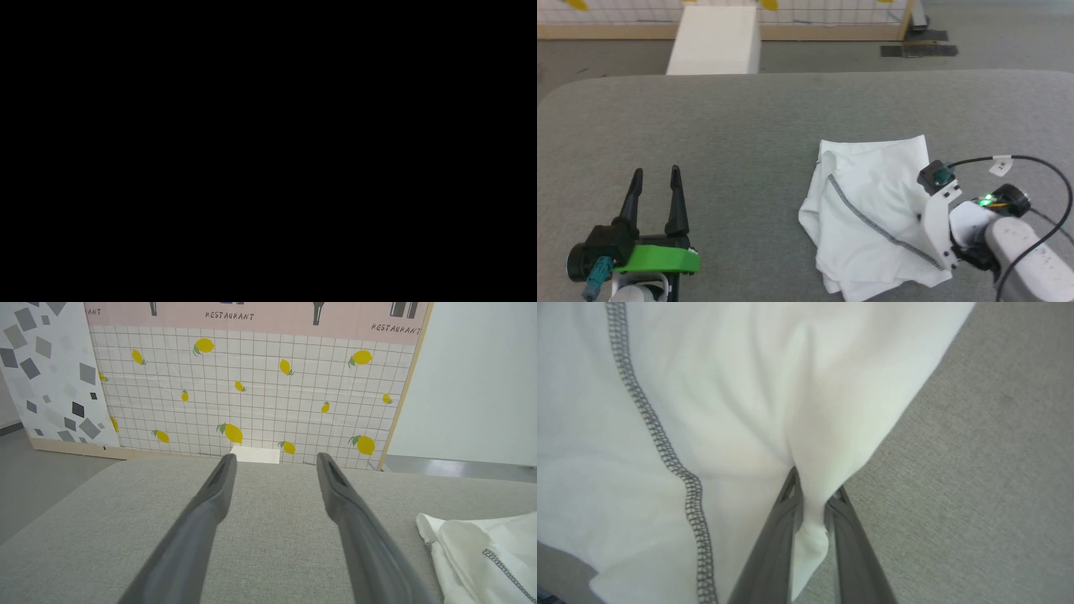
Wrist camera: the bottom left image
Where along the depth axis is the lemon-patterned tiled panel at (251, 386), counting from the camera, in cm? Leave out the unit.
84.8
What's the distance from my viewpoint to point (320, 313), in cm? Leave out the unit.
71.8
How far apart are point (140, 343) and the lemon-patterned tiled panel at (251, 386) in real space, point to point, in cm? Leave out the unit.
46.8
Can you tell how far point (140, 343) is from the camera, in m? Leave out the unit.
0.802
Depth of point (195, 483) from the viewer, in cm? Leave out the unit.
35.9
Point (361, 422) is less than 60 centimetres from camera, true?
No
